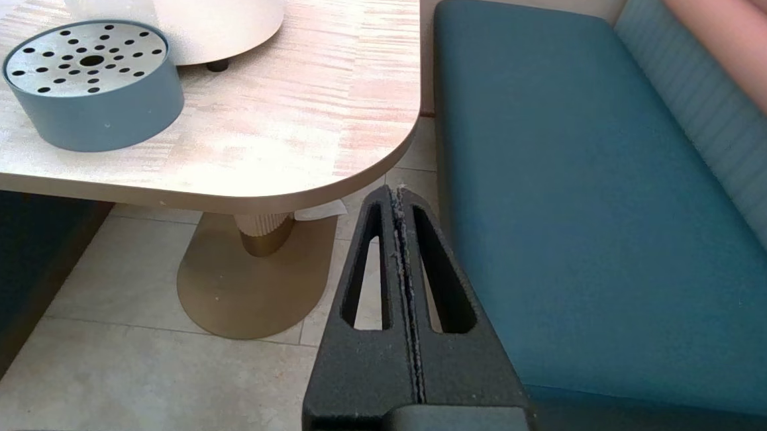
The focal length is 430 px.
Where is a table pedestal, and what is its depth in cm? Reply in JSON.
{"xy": [250, 290], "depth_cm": 106.2}
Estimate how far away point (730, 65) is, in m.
0.786
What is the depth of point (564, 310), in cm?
57.6
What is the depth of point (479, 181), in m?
0.741
